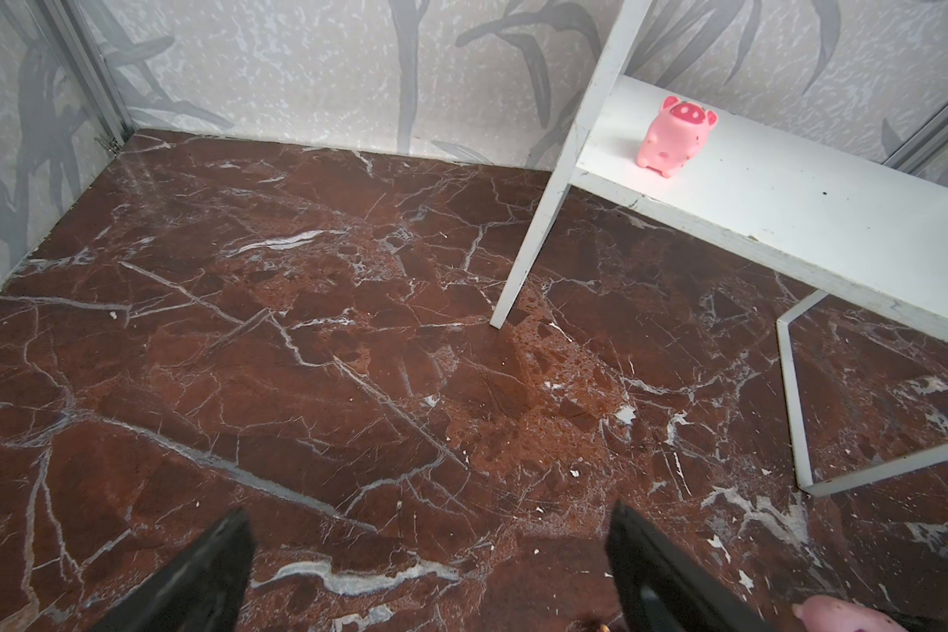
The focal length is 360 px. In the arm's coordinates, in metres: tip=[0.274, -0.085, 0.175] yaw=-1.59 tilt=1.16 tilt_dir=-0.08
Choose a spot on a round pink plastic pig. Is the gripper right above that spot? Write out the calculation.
Round pink plastic pig: pixel (838, 622)
Going straight down, the gripper lands at: (386, 597)
Gap right in the picture ~ 0.261 m
Gap up in the picture ~ -0.015 m
Picture right, in the arm's axes = (cos(yaw), sin(yaw)) = (cos(-1.59), sin(-1.59)) = (-0.019, -1.000)
Picture up, in the arm's axes = (-sin(yaw), cos(yaw)) = (1.000, -0.019)
Move = gap right * picture right + gap up * picture up = 0.261 * (-0.019, -1.000) + (-0.015) * (1.000, -0.019) = (-0.020, -0.261) m
New position = tip + move = (0.274, -0.085) + (-0.020, -0.261) = (0.254, -0.346) m
Length of the move = sqrt((-0.020)**2 + (-0.261)**2) = 0.262 m
Lined up (within 0.02 m)? 0.262 >= 0.02, so no
